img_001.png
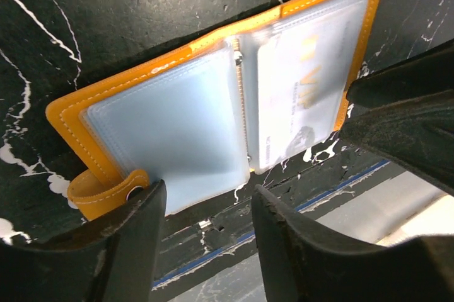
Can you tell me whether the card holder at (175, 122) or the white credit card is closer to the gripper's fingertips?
card holder

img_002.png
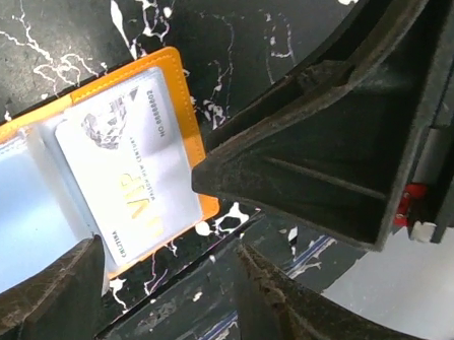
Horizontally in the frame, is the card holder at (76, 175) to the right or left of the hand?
left

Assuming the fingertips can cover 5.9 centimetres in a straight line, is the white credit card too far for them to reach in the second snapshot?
Yes.

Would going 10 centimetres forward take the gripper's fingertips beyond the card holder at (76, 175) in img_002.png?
Yes.

